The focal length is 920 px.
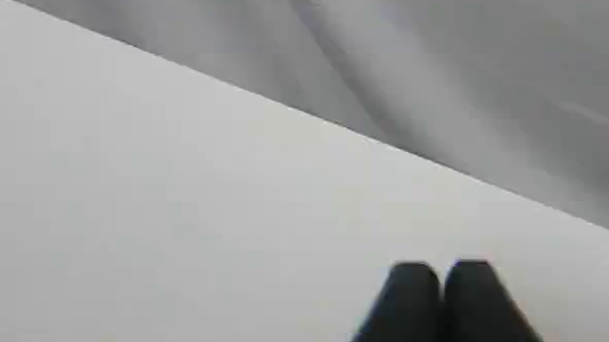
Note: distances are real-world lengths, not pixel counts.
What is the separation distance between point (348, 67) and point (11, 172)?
0.761m

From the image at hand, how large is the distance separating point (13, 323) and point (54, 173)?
4.95 inches

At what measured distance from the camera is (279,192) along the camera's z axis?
0.598 m

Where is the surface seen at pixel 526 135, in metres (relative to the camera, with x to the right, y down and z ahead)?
(0.309, -0.049, 1.269)

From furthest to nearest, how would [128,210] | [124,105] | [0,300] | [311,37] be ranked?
1. [311,37]
2. [124,105]
3. [128,210]
4. [0,300]

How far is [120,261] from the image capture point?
0.490m

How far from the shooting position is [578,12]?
114.2cm

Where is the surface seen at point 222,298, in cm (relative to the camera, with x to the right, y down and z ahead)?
(-4.1, 6.5, 49.1)

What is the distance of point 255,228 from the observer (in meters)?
0.555

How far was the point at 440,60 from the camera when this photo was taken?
4.004 feet

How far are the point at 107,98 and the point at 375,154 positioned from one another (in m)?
0.194

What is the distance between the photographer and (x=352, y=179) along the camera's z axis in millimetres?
648

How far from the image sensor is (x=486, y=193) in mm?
699

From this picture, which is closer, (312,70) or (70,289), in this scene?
(70,289)

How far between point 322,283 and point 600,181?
34.22 inches

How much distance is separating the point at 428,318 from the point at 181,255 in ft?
1.375

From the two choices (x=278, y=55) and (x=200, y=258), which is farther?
(x=278, y=55)

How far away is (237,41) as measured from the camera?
1.264 m

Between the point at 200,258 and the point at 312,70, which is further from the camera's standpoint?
the point at 312,70

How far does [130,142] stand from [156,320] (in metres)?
0.163

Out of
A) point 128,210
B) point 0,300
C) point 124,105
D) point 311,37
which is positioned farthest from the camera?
point 311,37

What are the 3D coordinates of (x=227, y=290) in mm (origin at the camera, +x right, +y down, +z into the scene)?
(-39, 61, 497)

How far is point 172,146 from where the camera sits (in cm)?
60.6
